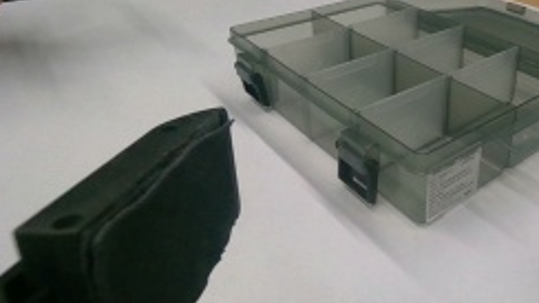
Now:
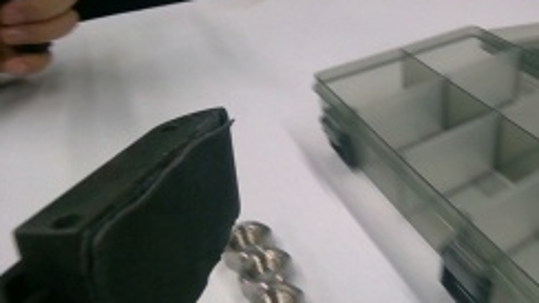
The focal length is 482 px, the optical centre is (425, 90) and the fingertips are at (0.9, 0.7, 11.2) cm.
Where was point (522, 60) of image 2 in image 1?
[419, 19]
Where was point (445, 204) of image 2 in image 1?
[339, 107]
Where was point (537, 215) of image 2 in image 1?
[423, 126]
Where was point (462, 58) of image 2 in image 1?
[366, 16]
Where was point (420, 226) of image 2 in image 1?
[324, 143]
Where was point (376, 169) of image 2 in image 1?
[285, 100]
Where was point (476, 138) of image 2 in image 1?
[372, 68]
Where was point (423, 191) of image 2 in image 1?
[322, 102]
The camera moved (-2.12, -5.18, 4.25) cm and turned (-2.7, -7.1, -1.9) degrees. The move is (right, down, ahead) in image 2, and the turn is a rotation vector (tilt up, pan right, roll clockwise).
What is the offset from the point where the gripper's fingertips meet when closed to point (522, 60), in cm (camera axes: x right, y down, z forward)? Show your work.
Match in image 1: (419, 19)
Lens distortion: small
Corrected for the turn = (419, 19) rotated by (2.7, 7.1, 1.9) degrees = (482, -4)
Disparity in y = -4 − 60 = -64 px
Pixels from centre = -4 − 90 = -94 px
Depth = (focal length × move down − pixels from centre × move ahead) ÷ disparity = (482 × (-5.18) − (-94) × 4.25) ÷ (-64) = (-2496.76 − (-399.5)) ÷ (-64) = -2097.26 ÷ (-64) = 32.8 cm
Right of the camera = (x − centre x) × depth ÷ focal length = (522 − 425) × 32.8 ÷ 482 = 6.6 cm
Down from the camera = (y − centre y) × depth ÷ focal length = (60 − 90) × 32.8 ÷ 482 = -2.0 cm
From the fingertips = (right, down, depth) − fingertips = (6.6, -2.0, 32.8) − (0.9, 0.7, 11.2) = (5.7, -2.7, 21.6) cm
Is that point where the fingertips would close? no
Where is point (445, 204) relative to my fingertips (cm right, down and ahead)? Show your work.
Match in image 1: (339, 107)
Lens distortion: small
Corrected for the turn = (339, 107) rotated by (2.7, 7.1, 1.9) degrees = (399, 82)
Disparity in y = 82 − 204 = -122 px
Pixels from centre = 82 − 90 = -8 px
Depth = (focal length × move down − pixels from centre × move ahead) ÷ disparity = (482 × (-5.18) − (-8) × 4.25) ÷ (-122) = (-2496.76 − (-34)) ÷ (-122) = -2462.76 ÷ (-122) = 20.2 cm
Right of the camera = (x − centre x) × depth ÷ focal length = (445 − 425) × 20.2 ÷ 482 = 0.8 cm
Down from the camera = (y − centre y) × depth ÷ focal length = (204 − 90) × 20.2 ÷ 482 = 4.8 cm
From the fingertips = (right, down, depth) − fingertips = (0.8, 4.8, 20.2) − (0.9, 0.7, 11.2) = (-0.1, 4.1, 9.0) cm
Is that point where the fingertips would close? no
